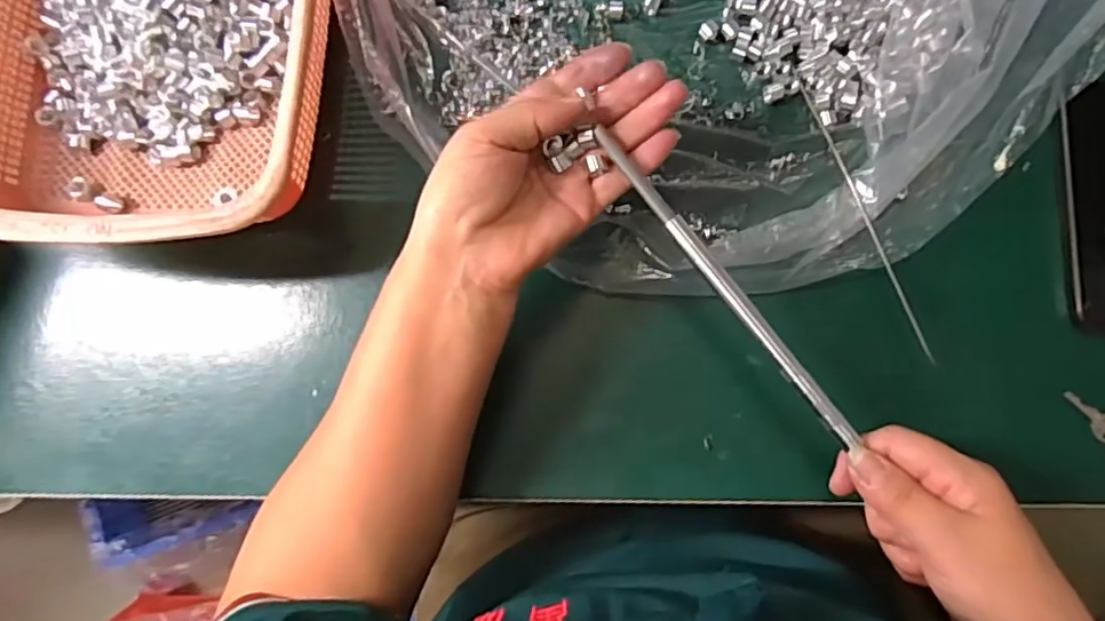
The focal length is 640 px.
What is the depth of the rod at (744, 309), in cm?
33.4
